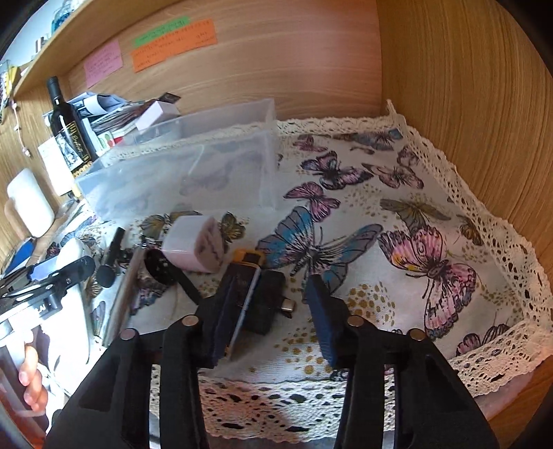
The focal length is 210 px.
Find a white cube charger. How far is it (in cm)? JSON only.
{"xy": [194, 247], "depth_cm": 12.7}
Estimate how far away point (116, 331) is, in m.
0.108
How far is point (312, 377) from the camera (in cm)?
8.6
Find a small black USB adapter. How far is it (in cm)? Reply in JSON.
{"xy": [266, 301], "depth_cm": 12.2}
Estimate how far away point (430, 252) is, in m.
0.121
